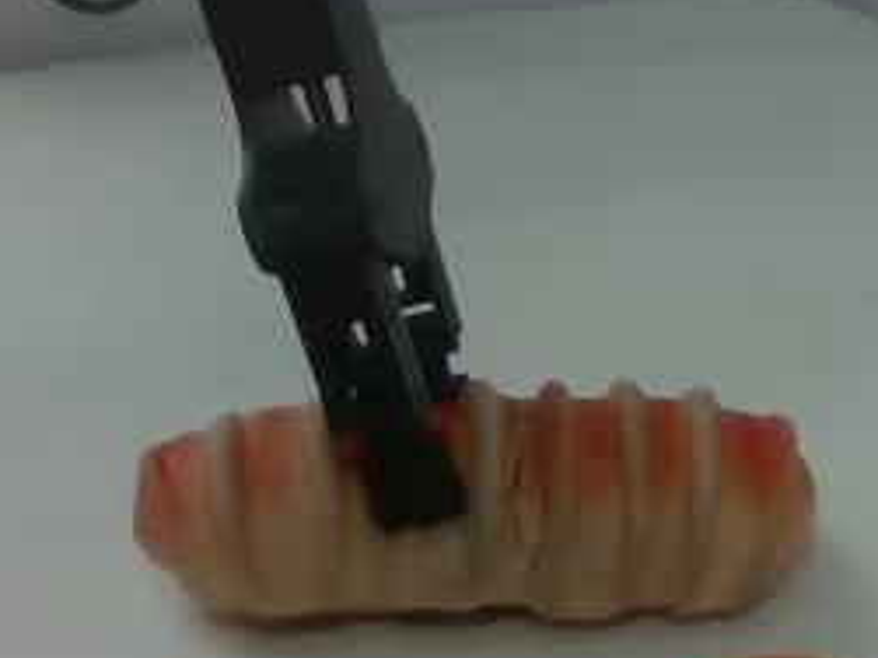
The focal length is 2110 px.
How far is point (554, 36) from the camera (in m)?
0.92
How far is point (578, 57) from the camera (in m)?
0.89
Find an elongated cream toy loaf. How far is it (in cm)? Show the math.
Position in the image: (627, 505)
Edges: (138, 502), (813, 502)
Size in pixels = 813 - 138 = 675 px
Actual size ≈ 14.5 cm
Depth = focal length · actual size / size in pixels = 2110 · 14.5 / 675 = 45.3 cm
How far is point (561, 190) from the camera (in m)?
0.73
